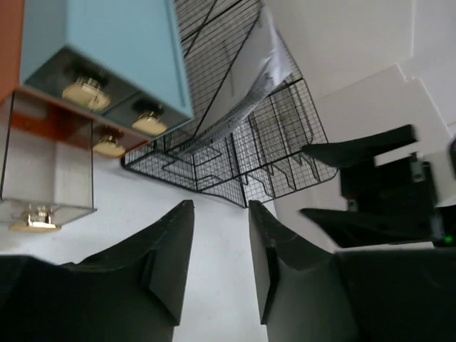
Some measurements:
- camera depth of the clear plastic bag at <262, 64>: 406 mm
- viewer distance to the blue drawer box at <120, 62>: 261 mm
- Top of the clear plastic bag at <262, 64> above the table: 254 mm
